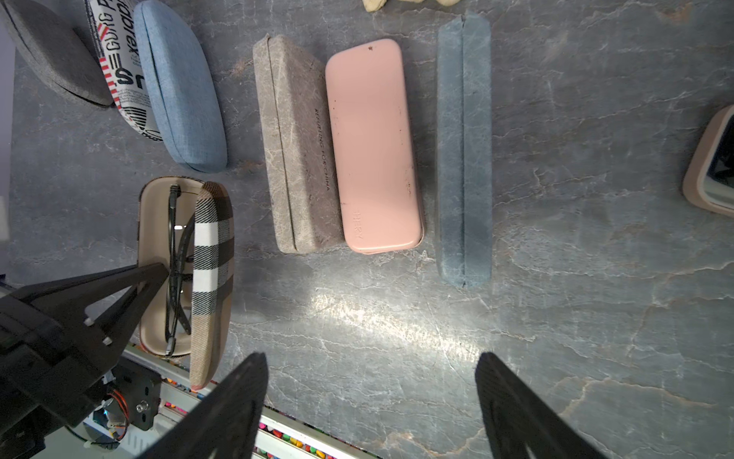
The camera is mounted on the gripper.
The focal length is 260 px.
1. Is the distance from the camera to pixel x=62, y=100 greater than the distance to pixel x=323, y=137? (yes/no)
Yes.
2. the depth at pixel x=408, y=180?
8.2 in.
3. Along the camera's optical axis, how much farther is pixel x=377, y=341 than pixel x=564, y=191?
1.7 in.
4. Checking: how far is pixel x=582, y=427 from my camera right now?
8.3 in.
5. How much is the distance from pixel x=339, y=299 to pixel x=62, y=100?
18.5 in.
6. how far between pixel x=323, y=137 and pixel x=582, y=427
12.3 in.
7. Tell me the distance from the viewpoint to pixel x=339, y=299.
10.3 in.
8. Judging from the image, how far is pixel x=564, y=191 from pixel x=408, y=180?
5.0 in.
